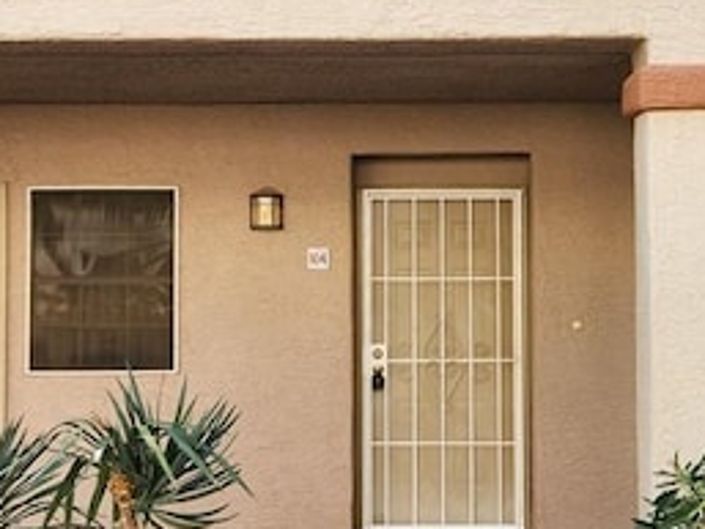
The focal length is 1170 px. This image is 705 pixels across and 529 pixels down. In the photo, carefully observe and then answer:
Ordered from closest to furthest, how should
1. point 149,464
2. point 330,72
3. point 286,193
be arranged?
point 149,464, point 330,72, point 286,193

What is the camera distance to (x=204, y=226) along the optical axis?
7.94 meters

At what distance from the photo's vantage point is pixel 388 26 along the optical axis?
5.67m

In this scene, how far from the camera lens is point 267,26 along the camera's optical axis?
5.70 meters

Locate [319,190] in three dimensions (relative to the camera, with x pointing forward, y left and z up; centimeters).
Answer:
(790, 22, 50)

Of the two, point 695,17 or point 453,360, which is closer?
point 695,17

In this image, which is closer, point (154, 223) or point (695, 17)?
point (695, 17)

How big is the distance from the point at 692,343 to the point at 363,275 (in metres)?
2.92

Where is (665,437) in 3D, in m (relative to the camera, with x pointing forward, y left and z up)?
(5.60, -1.51, -0.83)

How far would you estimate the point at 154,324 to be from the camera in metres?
7.99

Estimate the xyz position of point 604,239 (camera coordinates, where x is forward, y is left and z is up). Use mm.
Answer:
(7821, -1703, 168)

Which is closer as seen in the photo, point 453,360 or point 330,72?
point 330,72

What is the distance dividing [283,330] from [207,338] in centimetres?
51

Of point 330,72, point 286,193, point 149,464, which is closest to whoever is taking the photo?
point 149,464

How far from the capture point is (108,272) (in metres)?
8.00

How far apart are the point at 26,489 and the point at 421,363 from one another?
372 centimetres

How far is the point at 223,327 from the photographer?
791 centimetres

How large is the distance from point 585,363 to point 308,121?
2.47 m

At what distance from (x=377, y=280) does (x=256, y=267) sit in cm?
84

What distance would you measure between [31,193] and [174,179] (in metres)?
0.96

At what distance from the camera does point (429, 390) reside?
26.6 feet

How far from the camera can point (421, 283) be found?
8.09 metres

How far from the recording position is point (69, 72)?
6.69 metres
